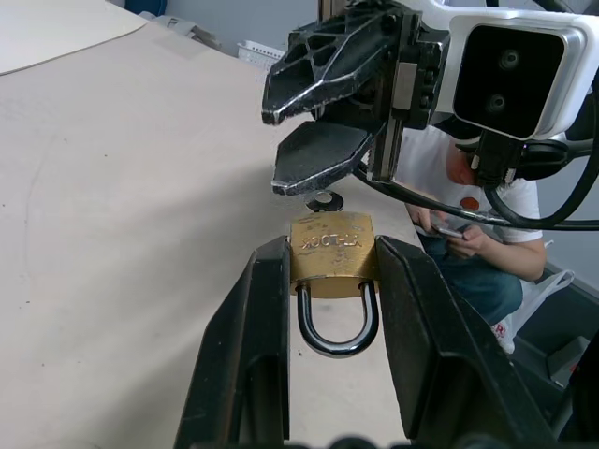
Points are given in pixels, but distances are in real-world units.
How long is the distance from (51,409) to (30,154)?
17.2cm

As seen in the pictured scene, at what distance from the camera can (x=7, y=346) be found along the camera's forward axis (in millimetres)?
141

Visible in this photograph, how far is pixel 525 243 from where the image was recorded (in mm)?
964

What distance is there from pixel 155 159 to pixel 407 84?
203 mm

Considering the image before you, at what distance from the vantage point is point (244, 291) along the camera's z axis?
76mm

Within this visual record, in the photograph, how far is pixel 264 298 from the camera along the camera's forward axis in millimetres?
73

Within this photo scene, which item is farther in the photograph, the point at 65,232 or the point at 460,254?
the point at 460,254

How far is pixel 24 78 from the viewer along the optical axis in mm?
305

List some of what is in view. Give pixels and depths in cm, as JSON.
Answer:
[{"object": "brass padlock", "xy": [330, 244], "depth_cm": 10.1}, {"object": "seated person", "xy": [468, 234], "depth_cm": 91.9}]

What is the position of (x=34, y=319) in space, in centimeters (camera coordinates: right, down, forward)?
(-11.1, 3.8, 15.3)

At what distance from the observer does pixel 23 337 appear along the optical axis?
0.15 metres

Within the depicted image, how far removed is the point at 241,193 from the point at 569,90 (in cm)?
21.8

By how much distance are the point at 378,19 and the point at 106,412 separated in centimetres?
18.2

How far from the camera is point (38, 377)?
0.452 feet

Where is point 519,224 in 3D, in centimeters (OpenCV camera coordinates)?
(12.9, -0.3, 21.6)

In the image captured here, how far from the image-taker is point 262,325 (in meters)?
0.07

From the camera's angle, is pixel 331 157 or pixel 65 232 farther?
pixel 65 232

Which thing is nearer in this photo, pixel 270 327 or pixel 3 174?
pixel 270 327
